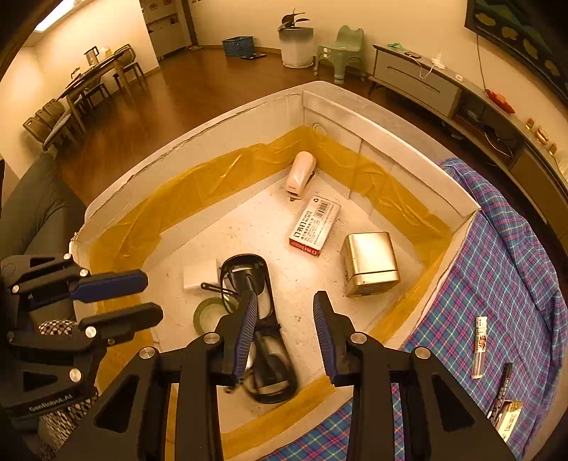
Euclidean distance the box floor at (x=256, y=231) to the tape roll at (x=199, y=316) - 12 cm.
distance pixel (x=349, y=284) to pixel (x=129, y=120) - 242 cm.
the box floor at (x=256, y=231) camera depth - 26 cm.
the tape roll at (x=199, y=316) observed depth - 21 cm.
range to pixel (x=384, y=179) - 20 cm.
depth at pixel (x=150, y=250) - 23 cm.
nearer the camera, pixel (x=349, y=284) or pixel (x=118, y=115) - Pixel (x=349, y=284).
